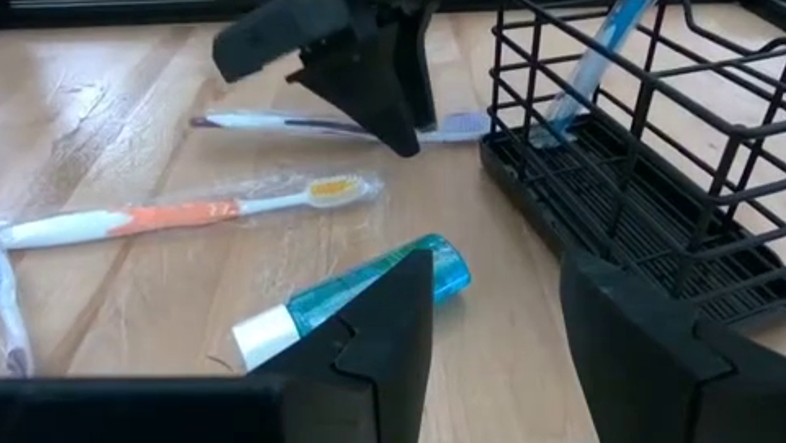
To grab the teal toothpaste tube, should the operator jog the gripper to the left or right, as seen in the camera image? left
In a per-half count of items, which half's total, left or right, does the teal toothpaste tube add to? left
